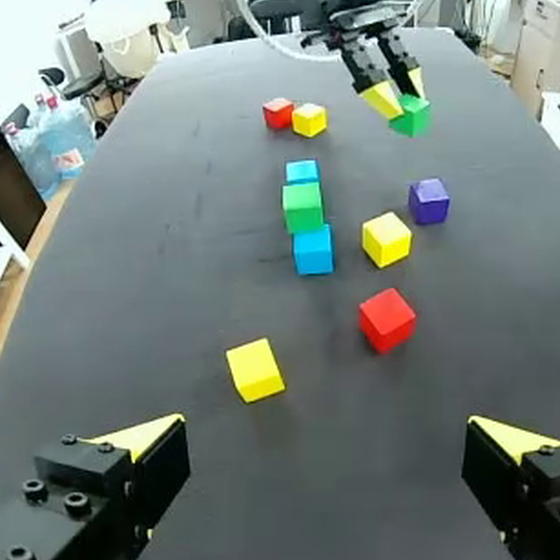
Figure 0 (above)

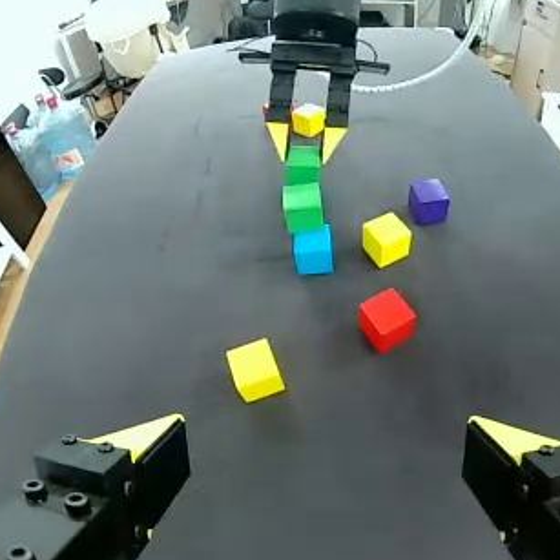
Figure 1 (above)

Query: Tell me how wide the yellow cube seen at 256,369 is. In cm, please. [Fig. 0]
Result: About 3.2 cm.
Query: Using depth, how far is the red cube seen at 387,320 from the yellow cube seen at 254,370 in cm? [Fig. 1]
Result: About 9.9 cm.
